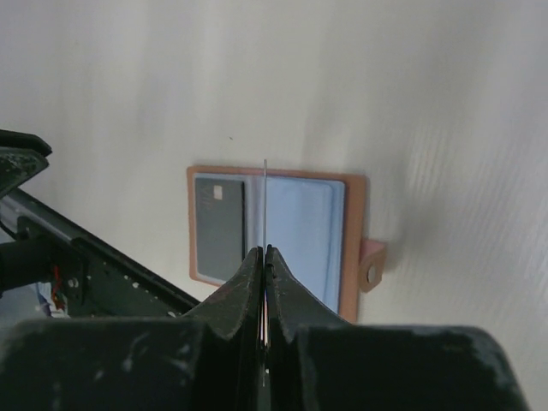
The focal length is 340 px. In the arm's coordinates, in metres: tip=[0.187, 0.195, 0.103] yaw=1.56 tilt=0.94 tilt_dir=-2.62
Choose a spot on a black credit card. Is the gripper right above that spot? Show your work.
Black credit card: pixel (219, 197)
Spot straight below the gripper: (341, 229)
Offset right in the picture ≈ -0.105 m
Offset up in the picture ≈ 0.016 m
Picture right, in the arm's axes = (cos(yaw), sin(yaw)) = (cos(1.56), sin(1.56)) = (0.011, 1.000)
Picture up, in the arm's axes = (-sin(yaw), cos(yaw)) = (-1.000, 0.011)
Move = offset right × picture right + offset up × picture up = -0.105 × (0.011, 1.000) + 0.016 × (-1.000, 0.011) = (-0.017, -0.105) m
New position = tip + move = (0.187, 0.195) + (-0.017, -0.105) = (0.170, 0.090) m
Length of the move = √((-0.017)² + (-0.105)²) = 0.106 m
Lined up (within 0.02 m)? 0.106 ≥ 0.02, so no
